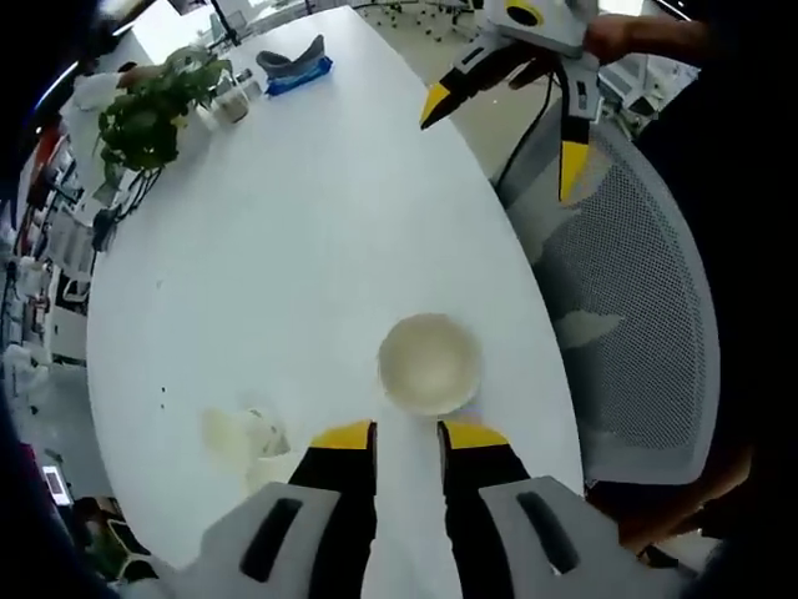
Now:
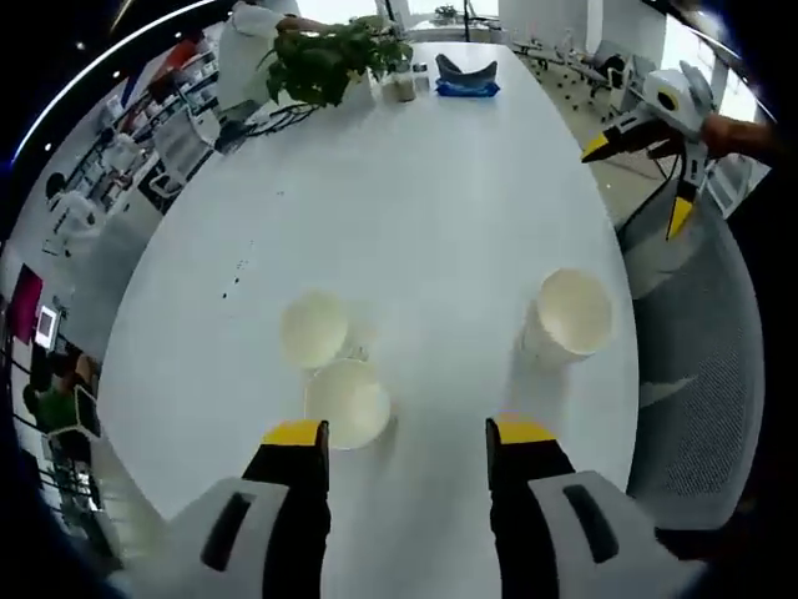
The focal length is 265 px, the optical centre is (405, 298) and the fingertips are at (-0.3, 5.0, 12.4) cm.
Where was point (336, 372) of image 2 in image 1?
[260, 471]
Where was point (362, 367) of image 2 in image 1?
[274, 464]
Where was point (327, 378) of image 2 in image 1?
[257, 477]
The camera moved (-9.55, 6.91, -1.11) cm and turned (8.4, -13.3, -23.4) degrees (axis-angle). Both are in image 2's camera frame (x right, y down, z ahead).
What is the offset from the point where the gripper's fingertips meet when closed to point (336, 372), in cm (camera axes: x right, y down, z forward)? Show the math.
Match in image 1: (260, 471)
Lens distortion: too large to triangulate
Depth ≈ 19.9 cm
Right of the camera ≈ -5.6 cm
Down from the camera ≈ 5.9 cm
Offset = (right, down, depth) − fingertips = (-5.6, 5.9, 19.9) − (-0.3, 5.0, 12.4) = (-5.3, 0.9, 7.5) cm
Between the fingers? no
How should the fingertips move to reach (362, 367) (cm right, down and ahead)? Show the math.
Match in image 1: (274, 464)
Lens distortion: too large to triangulate
Depth ≈ 19.9 cm
Right of the camera ≈ -3.4 cm
Down from the camera ≈ 5.4 cm
Offset = (right, down, depth) − fingertips = (-3.4, 5.4, 19.9) − (-0.3, 5.0, 12.4) = (-3.1, 0.4, 7.5) cm
Between the fingers? no
